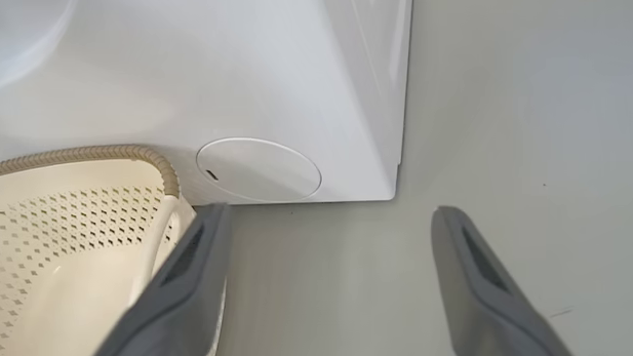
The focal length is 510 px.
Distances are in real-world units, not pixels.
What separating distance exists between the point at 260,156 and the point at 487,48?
274mm

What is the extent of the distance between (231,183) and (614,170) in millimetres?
322

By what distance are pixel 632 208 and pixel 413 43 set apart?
271 millimetres

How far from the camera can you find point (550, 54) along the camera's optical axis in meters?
0.48

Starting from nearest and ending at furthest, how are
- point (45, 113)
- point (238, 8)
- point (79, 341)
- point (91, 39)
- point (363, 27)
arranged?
point (238, 8)
point (91, 39)
point (363, 27)
point (45, 113)
point (79, 341)

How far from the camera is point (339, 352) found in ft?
1.34

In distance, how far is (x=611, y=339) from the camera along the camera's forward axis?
1.160ft

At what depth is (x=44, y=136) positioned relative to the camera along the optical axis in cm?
42.4

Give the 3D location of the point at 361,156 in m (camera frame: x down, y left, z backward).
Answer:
(-0.017, -0.035, -0.387)

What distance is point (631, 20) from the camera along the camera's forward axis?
1.555 feet

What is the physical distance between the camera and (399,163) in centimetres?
45.6

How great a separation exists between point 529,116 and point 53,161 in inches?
16.94

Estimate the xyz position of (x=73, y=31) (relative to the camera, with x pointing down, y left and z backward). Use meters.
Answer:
(-0.091, 0.151, -0.303)

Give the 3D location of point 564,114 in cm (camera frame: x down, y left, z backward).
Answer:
(-5.8, -22.4, -44.9)

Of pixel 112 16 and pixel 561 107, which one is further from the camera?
pixel 561 107

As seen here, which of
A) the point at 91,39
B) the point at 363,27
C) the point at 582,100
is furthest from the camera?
the point at 582,100

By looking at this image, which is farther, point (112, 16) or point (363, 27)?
point (363, 27)

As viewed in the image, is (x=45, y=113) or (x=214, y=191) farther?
(x=214, y=191)

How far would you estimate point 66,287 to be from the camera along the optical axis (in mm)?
542

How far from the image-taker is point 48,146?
437 mm

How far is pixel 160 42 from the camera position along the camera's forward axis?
301 mm

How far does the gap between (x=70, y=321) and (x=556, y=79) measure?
53.8 cm

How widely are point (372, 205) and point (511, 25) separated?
248 millimetres
